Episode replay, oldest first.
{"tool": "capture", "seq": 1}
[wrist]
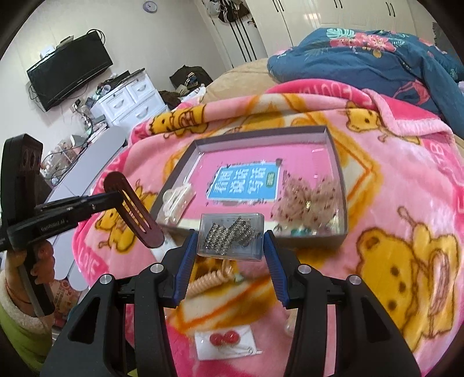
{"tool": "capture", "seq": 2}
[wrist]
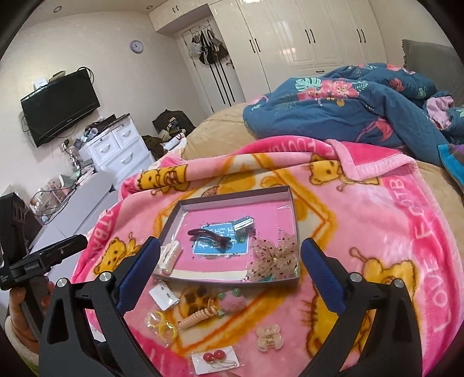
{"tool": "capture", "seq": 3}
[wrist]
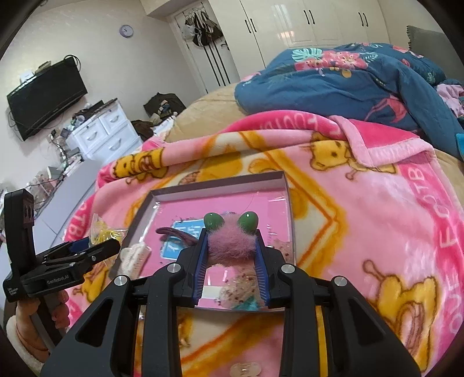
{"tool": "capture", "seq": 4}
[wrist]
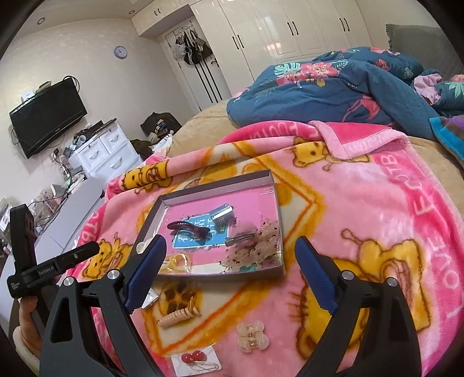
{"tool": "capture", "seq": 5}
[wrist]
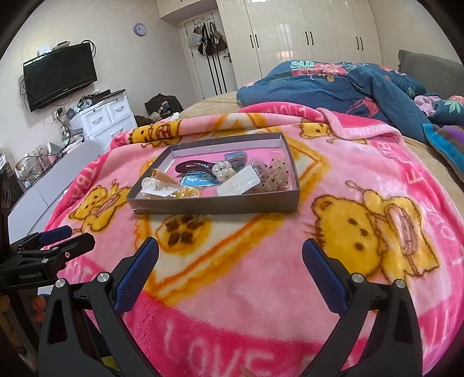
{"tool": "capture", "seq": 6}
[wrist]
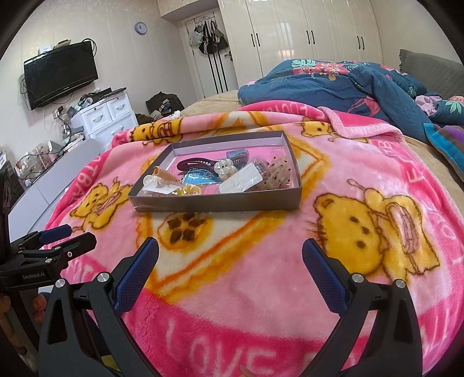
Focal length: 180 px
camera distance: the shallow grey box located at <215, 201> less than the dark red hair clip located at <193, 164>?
yes
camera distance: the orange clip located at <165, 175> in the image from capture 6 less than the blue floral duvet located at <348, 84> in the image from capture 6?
yes
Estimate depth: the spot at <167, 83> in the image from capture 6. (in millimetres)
2322 mm
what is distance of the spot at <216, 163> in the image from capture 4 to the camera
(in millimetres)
525 mm
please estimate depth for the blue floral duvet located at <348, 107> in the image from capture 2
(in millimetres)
421 mm
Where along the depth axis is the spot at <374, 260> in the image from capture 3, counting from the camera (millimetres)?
165 mm
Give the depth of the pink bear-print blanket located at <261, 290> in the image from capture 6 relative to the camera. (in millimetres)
166 mm
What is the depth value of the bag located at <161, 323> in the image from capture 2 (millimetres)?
243 mm
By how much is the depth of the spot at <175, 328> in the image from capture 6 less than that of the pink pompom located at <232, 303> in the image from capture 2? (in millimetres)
92 mm
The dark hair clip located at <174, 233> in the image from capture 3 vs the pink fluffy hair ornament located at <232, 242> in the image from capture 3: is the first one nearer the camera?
no
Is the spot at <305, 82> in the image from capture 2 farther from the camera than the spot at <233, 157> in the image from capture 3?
yes
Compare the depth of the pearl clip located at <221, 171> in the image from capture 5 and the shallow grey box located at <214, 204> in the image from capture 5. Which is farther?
the pearl clip
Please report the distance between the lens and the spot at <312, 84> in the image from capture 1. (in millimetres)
384 mm
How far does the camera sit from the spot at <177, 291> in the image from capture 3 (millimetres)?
64 mm
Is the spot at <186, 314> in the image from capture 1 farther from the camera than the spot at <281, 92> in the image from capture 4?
no
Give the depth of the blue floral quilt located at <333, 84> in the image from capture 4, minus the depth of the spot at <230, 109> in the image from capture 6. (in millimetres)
-515 mm
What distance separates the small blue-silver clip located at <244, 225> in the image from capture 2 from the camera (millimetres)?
356 mm
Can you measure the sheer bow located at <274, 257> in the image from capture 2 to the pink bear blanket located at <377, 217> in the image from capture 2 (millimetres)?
231 mm
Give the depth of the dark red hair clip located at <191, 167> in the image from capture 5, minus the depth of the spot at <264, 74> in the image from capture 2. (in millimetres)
-1740 mm
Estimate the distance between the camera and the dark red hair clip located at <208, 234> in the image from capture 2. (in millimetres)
370 mm
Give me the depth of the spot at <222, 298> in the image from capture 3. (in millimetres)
183 mm
